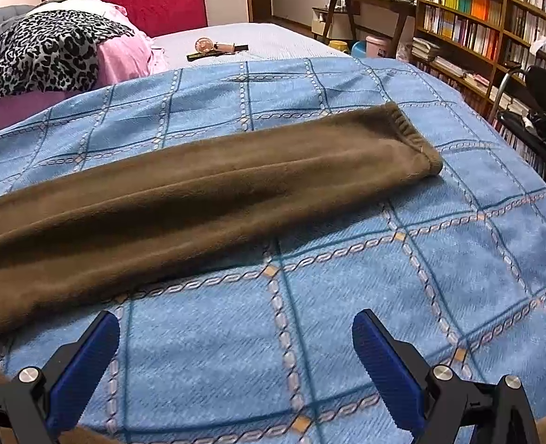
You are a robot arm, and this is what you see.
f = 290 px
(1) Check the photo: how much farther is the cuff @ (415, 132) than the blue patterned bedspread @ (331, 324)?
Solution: 14.2 centimeters
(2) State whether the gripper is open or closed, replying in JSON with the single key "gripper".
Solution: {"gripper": "open"}
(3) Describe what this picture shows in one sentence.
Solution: An open gripper with two blue-padded fingers is above a blue patterned bedspread with a long brown piece of clothing lying on it, and there are bookshelves in the background.
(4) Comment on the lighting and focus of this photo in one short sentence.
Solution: The scene is evenly lit and mostly in clear focus.
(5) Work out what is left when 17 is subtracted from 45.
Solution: Subtracting 17 from 45 leaves 28.
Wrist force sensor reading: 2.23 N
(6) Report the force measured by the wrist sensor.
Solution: The wrist sensor measures a force of 2.23 N.
